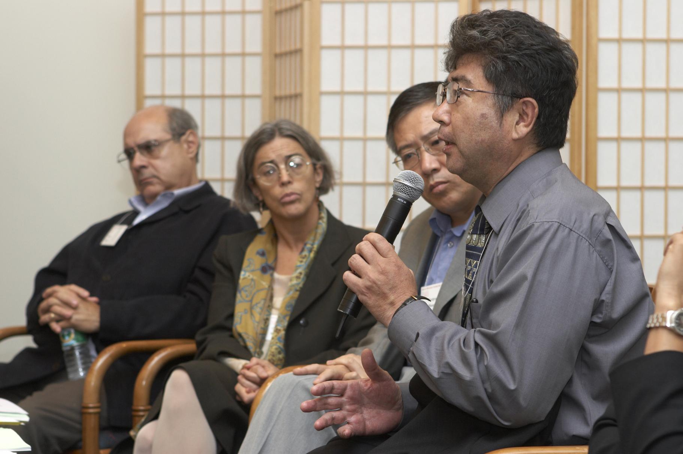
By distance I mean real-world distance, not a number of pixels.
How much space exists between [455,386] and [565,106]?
688 mm

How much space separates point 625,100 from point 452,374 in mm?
2391

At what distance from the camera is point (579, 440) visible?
1.46 m

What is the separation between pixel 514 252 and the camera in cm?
146

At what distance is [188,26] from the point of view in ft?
13.1

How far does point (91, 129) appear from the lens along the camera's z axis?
172 inches

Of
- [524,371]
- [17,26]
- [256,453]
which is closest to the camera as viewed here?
[524,371]

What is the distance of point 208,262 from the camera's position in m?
3.11

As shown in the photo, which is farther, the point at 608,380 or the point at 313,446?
the point at 313,446

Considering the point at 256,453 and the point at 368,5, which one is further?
the point at 368,5

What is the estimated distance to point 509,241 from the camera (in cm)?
147

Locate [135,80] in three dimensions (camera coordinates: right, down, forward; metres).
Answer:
(-1.20, -0.86, 4.27)

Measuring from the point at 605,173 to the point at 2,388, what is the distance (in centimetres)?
281

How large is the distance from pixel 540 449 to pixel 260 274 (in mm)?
1648

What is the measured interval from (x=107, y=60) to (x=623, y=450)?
13.0 feet

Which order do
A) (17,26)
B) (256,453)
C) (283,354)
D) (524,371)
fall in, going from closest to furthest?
1. (524,371)
2. (256,453)
3. (283,354)
4. (17,26)

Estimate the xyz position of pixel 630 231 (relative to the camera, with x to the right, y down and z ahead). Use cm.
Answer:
(133, 2, 336)

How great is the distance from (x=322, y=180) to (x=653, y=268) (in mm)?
1592

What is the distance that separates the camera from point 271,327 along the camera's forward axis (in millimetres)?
2779

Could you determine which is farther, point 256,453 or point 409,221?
point 409,221

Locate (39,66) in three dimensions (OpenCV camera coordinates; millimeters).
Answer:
(-1801, -957, 4352)

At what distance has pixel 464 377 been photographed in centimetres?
139

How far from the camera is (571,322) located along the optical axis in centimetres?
137
